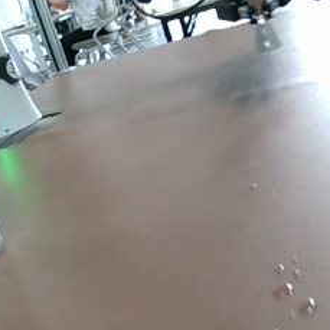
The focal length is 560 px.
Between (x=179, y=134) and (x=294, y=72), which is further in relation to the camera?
(x=294, y=72)

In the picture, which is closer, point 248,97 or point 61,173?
point 61,173

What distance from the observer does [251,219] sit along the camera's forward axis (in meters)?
0.509

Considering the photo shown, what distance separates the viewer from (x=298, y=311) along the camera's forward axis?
0.366m

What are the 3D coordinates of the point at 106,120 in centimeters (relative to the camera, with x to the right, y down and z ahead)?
(-10.7, -7.9, 102.2)

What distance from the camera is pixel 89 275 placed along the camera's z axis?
0.492m

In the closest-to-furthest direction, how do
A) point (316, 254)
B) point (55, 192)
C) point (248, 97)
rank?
point (316, 254)
point (55, 192)
point (248, 97)

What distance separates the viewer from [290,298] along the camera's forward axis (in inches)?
14.96

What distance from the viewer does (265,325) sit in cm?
36.2

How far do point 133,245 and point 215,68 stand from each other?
70.6 cm

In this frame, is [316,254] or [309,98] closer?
[316,254]

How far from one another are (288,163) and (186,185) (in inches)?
4.45

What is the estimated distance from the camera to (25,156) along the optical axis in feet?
3.144

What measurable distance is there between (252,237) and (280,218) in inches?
1.42

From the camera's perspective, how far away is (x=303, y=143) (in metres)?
0.645

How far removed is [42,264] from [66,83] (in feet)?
3.608

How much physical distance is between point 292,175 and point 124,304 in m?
0.235

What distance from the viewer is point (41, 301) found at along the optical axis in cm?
47.4

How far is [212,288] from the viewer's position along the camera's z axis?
418mm

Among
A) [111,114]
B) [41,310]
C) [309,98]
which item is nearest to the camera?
[41,310]

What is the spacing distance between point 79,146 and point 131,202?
314mm

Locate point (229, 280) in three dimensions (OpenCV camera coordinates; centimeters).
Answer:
(5.0, 8.9, 42.5)

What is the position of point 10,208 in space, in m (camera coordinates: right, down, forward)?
(-0.203, 0.057, 0.727)
